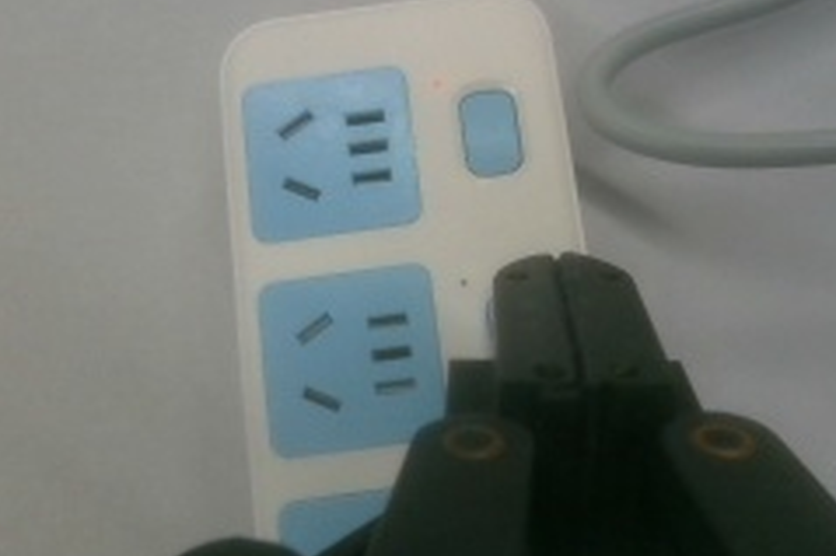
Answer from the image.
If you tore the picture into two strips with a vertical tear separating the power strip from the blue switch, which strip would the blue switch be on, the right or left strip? right
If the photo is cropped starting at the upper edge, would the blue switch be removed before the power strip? yes
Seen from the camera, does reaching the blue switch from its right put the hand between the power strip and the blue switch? no
